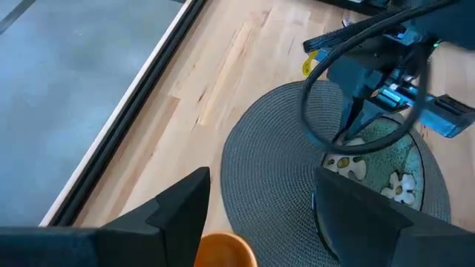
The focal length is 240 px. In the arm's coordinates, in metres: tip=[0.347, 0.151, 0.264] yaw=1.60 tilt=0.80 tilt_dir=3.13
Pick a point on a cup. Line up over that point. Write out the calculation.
Cup: pixel (226, 251)
Spot straight below the gripper: (238, 228)
Offset right in the picture ≈ -0.016 m
Offset up in the picture ≈ -0.031 m
Picture right, in the arm's axes = (cos(yaw), sin(yaw)) = (cos(1.60), sin(1.60)) = (-0.029, 1.000)
Picture up, in the arm's axes = (-sin(yaw), cos(yaw)) = (-1.000, -0.029)
Move = offset right × picture right + offset up × picture up = -0.016 × (-0.029, 1.000) + (-0.031) × (-1.000, -0.029) = (0.031, -0.015) m
Goal = tip + move = (0.347, 0.151) + (0.031, -0.015) = (0.378, 0.136) m
Distance to move = √(0.031² + (-0.015)²) = 0.034 m
Lined up before the move (within 0.02 m)? 0.034 ≥ 0.02, so no
